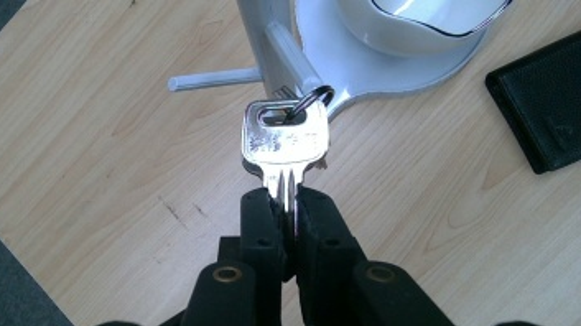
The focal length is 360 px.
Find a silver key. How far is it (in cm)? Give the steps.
Position in the image: (283, 147)
Opposite edges: (285, 101), (285, 211)
Size in the image = 211 - 101 = 110 px
True size ≈ 3.3 cm
Depth = focal length · true size / size in the image = 360 · 3.3 / 110 = 10.8 cm
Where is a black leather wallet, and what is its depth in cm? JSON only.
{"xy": [540, 86], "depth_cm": 28.6}
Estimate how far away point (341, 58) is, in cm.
31.5
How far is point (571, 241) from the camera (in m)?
0.287
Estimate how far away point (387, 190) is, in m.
0.312
